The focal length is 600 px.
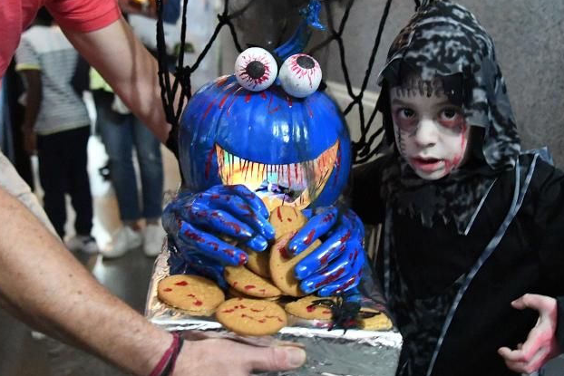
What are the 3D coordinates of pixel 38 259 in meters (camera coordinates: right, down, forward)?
(-0.28, 0.08, 0.69)

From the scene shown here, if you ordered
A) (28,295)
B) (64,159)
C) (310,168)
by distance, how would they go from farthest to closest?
(64,159) → (310,168) → (28,295)

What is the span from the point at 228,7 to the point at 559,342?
65 centimetres

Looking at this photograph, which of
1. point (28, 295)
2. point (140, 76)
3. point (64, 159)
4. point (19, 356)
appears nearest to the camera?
point (28, 295)

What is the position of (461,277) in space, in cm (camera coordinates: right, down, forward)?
(26, 13, 87)

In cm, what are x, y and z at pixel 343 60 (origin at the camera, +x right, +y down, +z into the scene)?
(9, -19, 92)

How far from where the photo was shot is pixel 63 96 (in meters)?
2.10

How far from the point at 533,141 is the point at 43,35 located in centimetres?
159

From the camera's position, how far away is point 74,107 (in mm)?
2131

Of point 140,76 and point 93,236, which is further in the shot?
point 93,236

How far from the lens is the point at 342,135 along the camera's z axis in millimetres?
867

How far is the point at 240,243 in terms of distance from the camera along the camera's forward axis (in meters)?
0.76

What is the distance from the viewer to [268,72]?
2.61 ft

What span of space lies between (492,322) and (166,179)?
2.51 m

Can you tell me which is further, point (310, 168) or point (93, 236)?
point (93, 236)

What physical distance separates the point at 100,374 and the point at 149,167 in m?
1.25

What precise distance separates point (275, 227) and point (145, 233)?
5.90 ft

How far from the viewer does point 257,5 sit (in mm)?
906

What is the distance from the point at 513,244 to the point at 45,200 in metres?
1.85

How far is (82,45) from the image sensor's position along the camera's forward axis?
1.14 m

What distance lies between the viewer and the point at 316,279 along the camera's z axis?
75cm

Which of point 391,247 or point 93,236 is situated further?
point 93,236

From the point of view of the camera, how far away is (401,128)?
2.68ft
